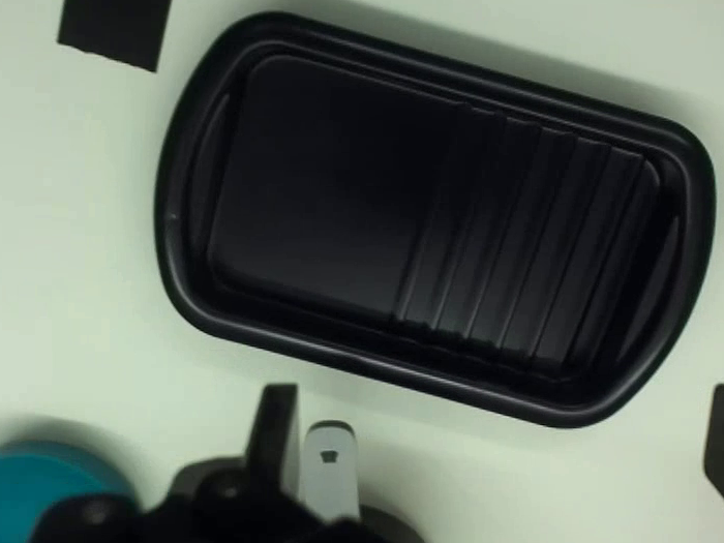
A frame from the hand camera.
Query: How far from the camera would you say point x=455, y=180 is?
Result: 14.6 inches
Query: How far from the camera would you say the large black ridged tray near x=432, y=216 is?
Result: 14.8 inches
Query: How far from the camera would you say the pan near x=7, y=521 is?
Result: 16.8 inches
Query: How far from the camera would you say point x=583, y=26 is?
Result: 14.1 inches
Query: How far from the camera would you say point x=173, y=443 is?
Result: 16.3 inches
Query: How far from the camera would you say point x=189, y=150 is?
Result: 13.7 inches
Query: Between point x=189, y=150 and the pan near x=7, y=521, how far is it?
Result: 9.8 inches
